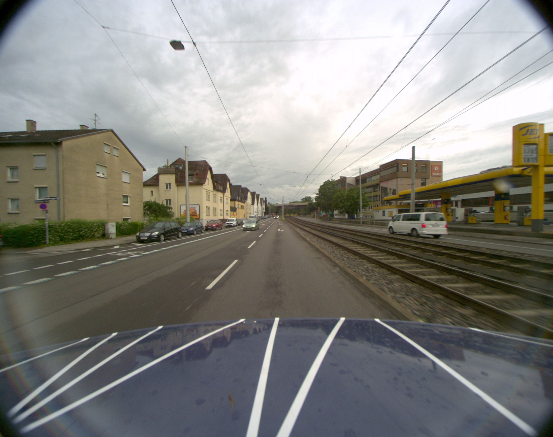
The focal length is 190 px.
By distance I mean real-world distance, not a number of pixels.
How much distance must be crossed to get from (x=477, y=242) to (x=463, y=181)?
1212 cm

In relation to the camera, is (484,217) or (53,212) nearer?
(53,212)

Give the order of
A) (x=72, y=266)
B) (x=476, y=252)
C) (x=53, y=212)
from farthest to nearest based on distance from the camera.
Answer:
(x=53, y=212) > (x=476, y=252) > (x=72, y=266)

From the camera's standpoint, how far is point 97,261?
857 cm

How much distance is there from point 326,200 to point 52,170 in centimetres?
6484

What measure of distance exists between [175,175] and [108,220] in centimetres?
1918

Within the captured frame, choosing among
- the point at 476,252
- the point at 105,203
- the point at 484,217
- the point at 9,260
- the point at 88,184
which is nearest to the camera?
the point at 476,252

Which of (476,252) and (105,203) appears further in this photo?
(105,203)

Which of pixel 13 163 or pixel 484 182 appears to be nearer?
pixel 13 163

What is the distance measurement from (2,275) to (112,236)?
11091 millimetres

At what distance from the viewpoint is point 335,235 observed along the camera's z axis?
18.2 meters

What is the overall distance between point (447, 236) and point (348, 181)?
212 ft

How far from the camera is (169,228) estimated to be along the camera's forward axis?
16543 mm

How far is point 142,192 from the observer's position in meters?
25.3

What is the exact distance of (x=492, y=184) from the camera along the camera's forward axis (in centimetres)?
2180

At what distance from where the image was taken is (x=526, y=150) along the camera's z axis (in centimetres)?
1408

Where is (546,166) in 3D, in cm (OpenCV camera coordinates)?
(1961, -391, 1415)

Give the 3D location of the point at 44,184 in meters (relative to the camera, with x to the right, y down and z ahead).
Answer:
(-19.80, -3.07, 16.51)

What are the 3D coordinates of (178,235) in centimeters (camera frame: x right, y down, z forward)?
(-901, 135, 1767)

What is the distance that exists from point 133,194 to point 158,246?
610 inches

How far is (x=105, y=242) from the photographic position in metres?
15.2

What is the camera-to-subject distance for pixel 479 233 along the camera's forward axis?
17808 mm

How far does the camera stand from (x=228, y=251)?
10226mm
